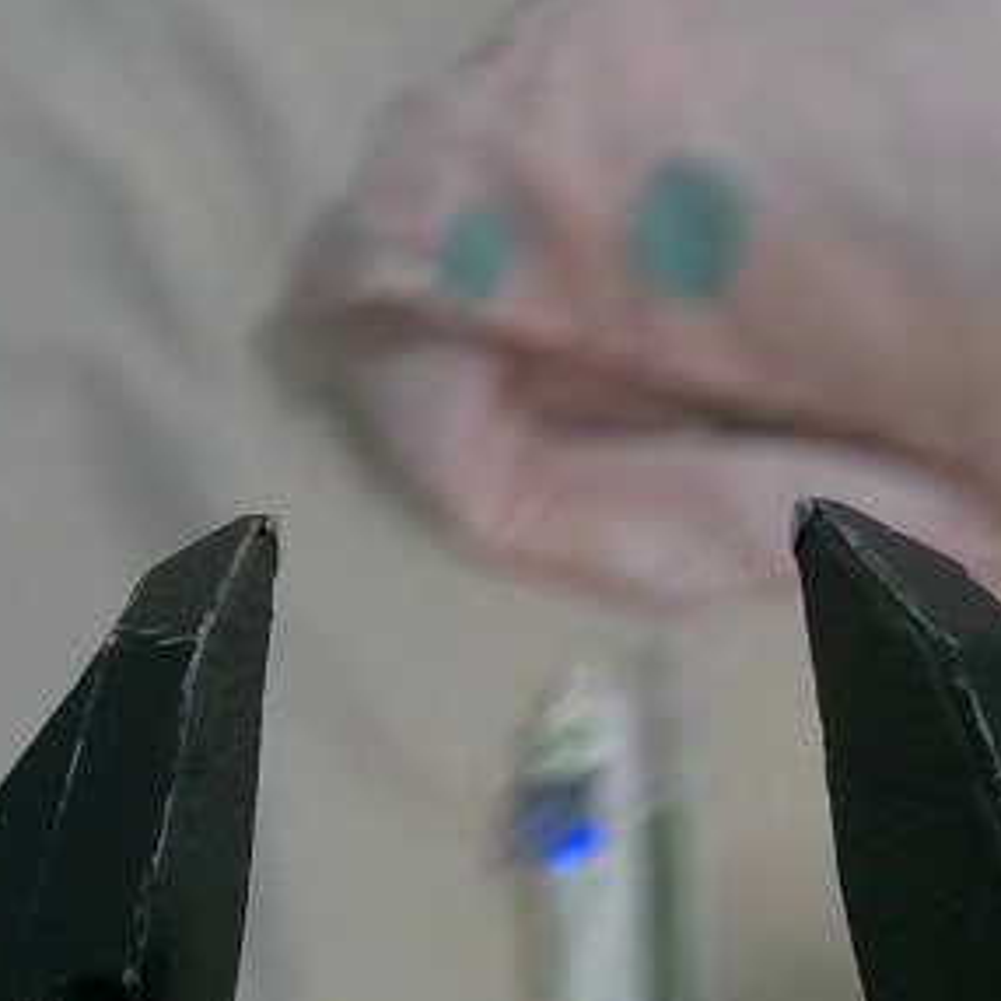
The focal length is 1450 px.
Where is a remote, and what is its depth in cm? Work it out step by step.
Location: (600, 946)
Edge pixels: (520, 952), (700, 930)
Apparent span = √((700 - 520)² + (952 - 930)²) = 181 px
Physical span ≈ 4.7 cm
Distance = focal length × physical span / apparent span = 1450 × 4.7 / 181 = 37.7 cm
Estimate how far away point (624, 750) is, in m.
0.400
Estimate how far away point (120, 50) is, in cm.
61.8
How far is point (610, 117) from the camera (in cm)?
42.1
